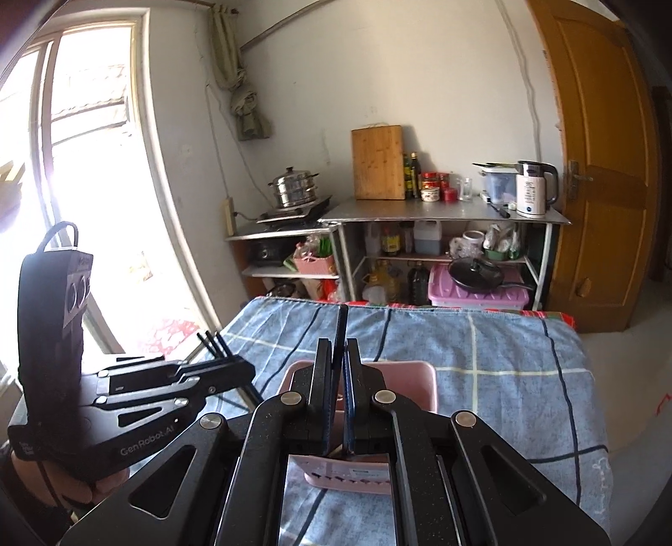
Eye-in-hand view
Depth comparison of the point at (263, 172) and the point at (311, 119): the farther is the point at (263, 172).
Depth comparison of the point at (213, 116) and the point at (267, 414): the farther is the point at (213, 116).
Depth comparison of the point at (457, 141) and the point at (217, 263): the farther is the point at (217, 263).
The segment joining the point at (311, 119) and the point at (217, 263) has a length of 1.09 metres.
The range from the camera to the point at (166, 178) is 1.07 metres.
